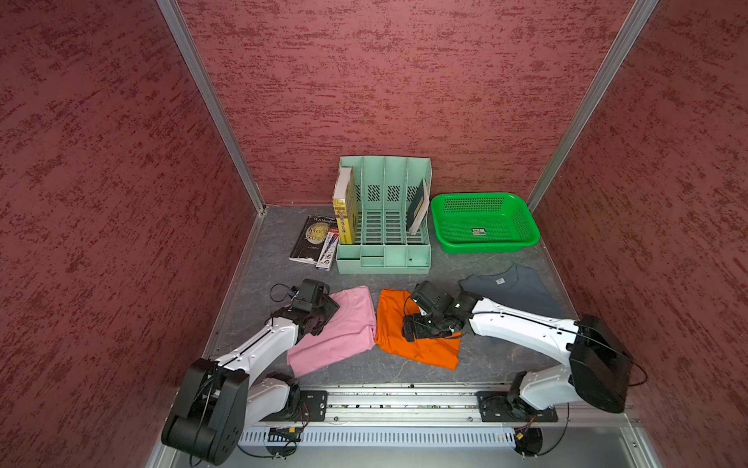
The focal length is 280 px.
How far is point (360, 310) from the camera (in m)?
0.911
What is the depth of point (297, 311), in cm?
66.0
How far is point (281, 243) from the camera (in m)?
1.109
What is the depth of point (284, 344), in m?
0.576
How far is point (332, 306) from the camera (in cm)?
81.1
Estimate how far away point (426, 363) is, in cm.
82.7
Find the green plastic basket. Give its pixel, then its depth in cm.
(464, 223), 117.1 cm
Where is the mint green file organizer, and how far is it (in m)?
(394, 211), 1.205 m
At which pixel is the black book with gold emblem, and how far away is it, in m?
(307, 247), 1.068 m
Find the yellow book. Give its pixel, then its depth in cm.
(347, 209), 91.0 cm
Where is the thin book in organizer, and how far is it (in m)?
(418, 210), 1.029 m
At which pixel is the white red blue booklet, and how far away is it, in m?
(329, 248), 1.048 m
